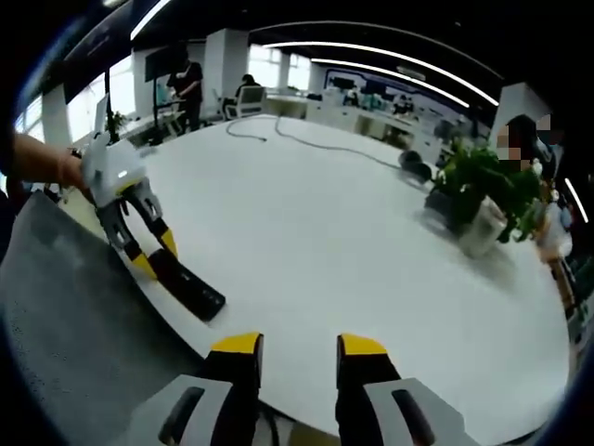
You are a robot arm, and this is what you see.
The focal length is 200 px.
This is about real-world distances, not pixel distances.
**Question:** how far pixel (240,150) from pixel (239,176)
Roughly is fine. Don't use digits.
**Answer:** nineteen centimetres

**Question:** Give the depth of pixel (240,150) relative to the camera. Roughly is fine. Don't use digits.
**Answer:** fifty-nine centimetres

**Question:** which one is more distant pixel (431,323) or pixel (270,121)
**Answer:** pixel (270,121)

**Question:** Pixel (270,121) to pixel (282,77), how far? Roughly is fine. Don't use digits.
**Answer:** four hundred eight centimetres

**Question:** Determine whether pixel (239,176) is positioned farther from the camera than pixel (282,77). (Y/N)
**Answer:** N

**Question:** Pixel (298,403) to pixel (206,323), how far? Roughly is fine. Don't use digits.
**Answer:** fourteen centimetres

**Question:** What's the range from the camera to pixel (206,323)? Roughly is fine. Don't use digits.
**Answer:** twenty-one centimetres

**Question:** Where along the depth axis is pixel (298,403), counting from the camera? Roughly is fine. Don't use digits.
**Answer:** fifteen centimetres

